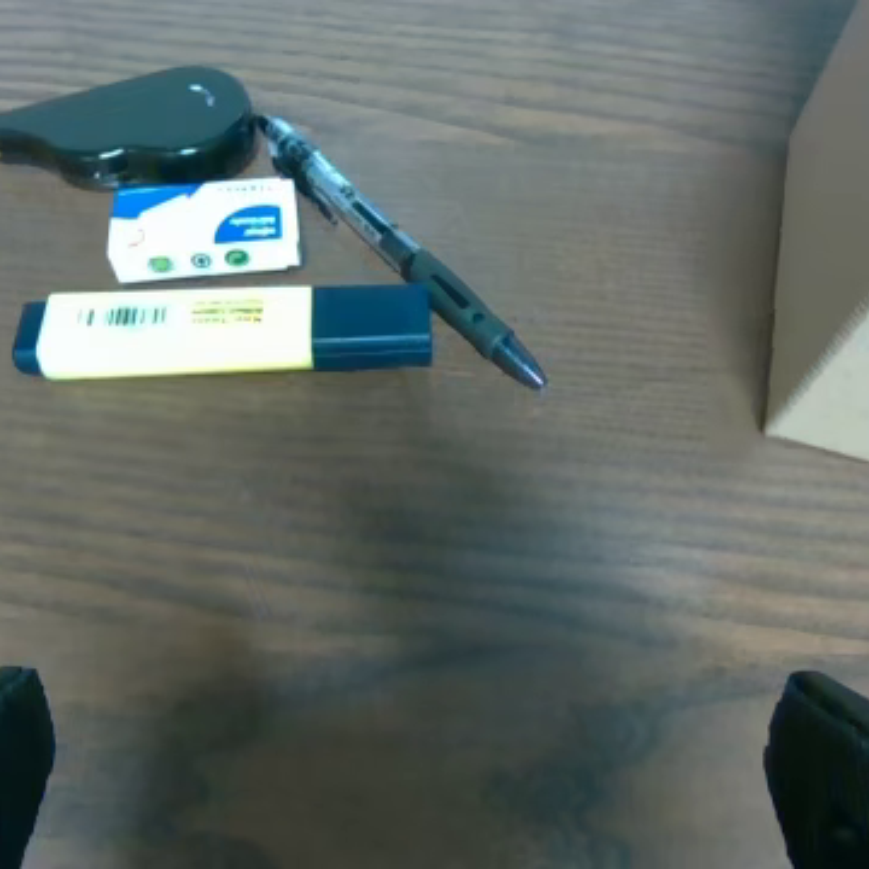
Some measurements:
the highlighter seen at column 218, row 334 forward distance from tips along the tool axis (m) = 0.135
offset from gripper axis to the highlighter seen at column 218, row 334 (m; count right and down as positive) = [-0.051, -0.003]
